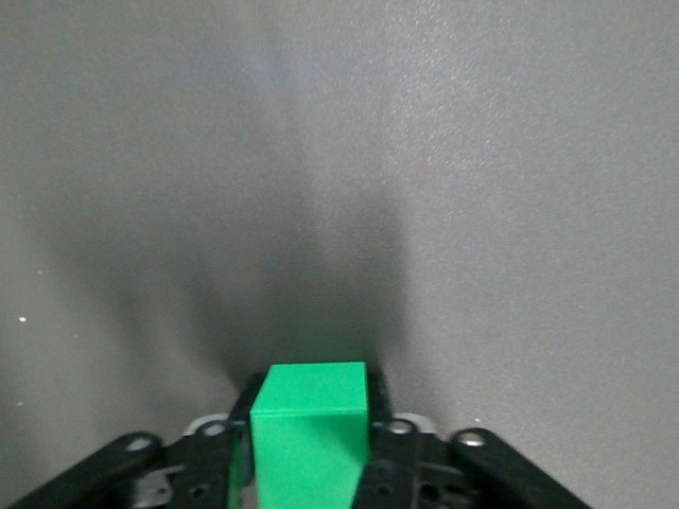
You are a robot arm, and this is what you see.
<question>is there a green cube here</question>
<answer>yep</answer>
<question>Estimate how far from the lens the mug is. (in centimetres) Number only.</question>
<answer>mug not found</answer>
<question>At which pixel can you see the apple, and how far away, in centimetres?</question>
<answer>no apple visible</answer>
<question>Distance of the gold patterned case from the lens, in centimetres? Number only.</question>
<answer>gold patterned case not found</answer>
